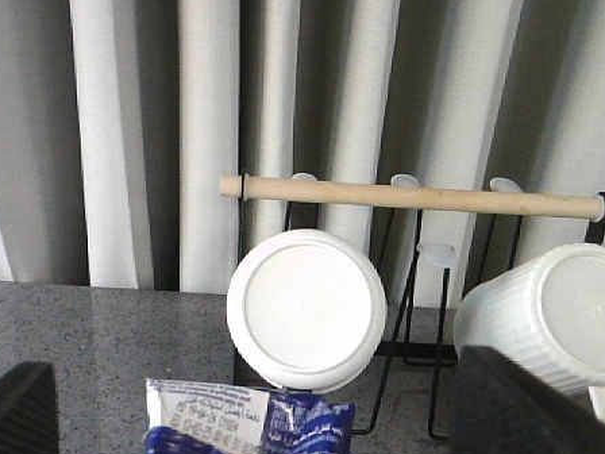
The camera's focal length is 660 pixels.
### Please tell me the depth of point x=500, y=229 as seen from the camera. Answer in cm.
roughly 53.7 cm

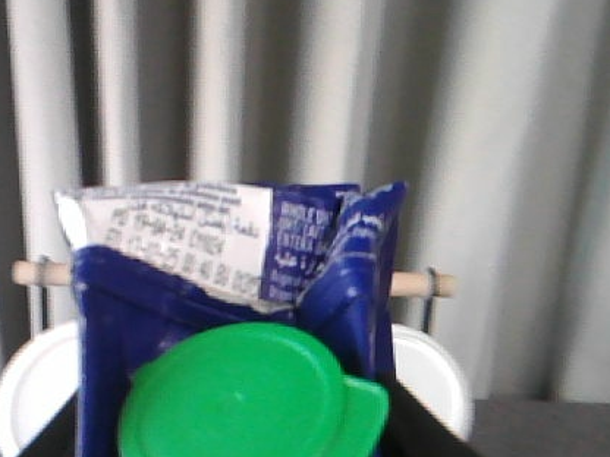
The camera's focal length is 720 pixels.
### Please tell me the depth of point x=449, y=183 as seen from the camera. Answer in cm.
roughly 54.0 cm

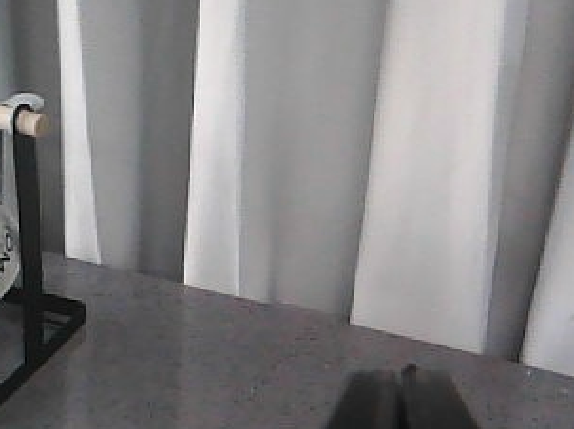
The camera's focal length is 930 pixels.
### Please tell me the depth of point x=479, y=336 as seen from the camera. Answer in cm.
roughly 68.1 cm

